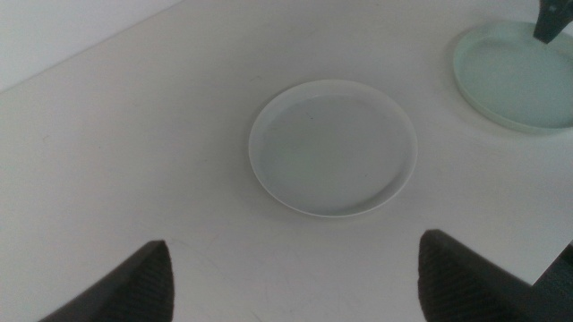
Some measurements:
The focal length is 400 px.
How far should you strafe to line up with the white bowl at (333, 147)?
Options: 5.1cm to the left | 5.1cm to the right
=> 5.1cm to the right
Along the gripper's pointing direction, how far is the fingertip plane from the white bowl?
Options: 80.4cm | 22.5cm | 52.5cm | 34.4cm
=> 34.4cm
